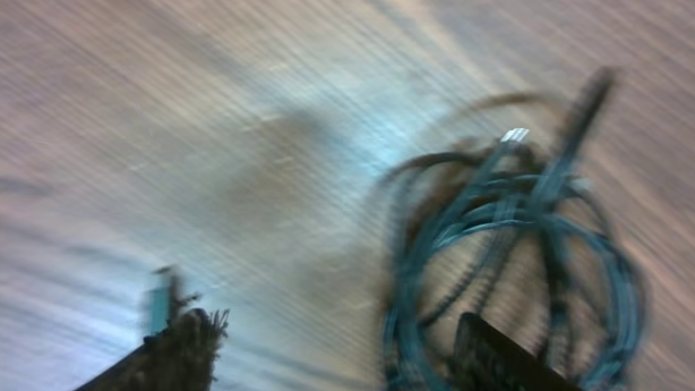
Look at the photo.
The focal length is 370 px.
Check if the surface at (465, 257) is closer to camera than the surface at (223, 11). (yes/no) no
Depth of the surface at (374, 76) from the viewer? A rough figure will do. 7in
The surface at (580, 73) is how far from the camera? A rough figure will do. 7in
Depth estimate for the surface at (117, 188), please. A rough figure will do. 6in
